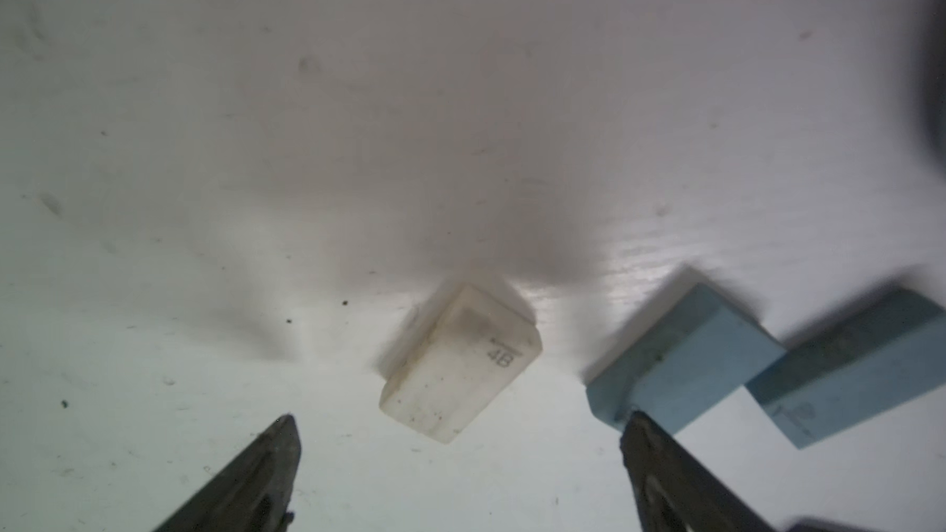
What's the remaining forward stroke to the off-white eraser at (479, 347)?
0.7 centimeters
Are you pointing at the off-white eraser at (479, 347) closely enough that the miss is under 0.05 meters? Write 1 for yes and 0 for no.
1
